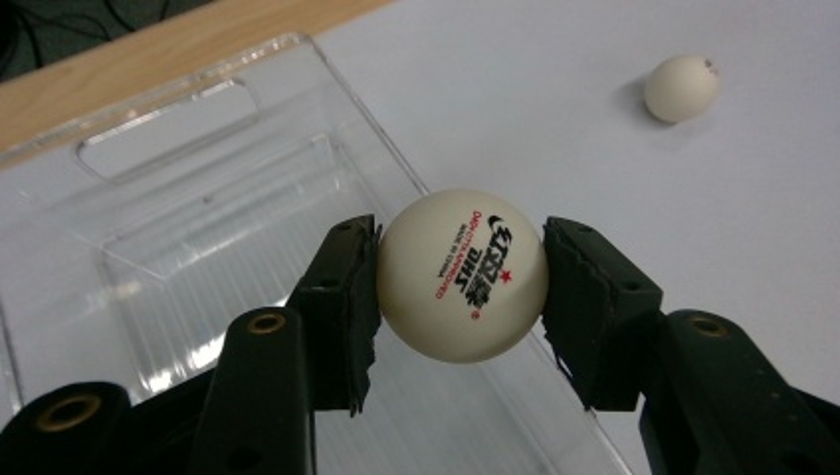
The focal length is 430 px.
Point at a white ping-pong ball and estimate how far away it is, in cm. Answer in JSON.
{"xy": [684, 82], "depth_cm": 25.0}
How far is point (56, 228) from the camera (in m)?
0.247
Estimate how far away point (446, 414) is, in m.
0.210
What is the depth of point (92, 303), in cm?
23.1
